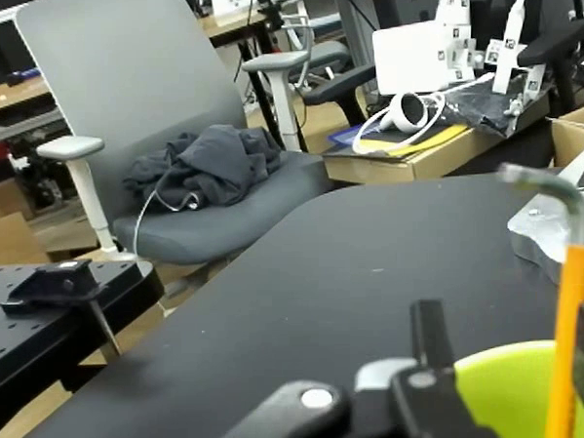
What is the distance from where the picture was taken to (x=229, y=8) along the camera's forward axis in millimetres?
2782

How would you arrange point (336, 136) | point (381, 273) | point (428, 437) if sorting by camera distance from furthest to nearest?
point (336, 136) → point (381, 273) → point (428, 437)

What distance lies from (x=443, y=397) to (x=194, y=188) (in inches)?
64.21

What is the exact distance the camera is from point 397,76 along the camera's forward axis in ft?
5.434

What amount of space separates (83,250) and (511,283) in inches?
100.59

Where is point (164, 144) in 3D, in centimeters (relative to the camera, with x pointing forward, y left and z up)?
(183.8, 30.9, 18.0)

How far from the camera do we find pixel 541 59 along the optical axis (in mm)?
1410

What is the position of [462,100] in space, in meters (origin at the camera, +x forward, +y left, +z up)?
(1.531, -0.369, 0.255)

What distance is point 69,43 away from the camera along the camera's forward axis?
1.799m

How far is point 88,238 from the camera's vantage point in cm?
286.6

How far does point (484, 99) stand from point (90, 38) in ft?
3.151

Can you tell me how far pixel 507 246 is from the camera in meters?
0.480

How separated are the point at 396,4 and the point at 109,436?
6.752 ft

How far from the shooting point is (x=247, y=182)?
1.731m

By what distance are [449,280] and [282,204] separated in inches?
48.78

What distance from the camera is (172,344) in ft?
1.688

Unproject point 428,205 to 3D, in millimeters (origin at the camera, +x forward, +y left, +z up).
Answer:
(593, -115, 12)

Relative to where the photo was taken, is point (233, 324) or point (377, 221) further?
point (377, 221)

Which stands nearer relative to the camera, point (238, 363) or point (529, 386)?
point (529, 386)

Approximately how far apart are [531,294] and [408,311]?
0.078 meters

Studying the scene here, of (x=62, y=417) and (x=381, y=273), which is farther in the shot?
(x=381, y=273)

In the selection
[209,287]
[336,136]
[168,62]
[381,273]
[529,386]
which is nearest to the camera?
[529,386]

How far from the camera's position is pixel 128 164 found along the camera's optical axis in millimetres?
1782
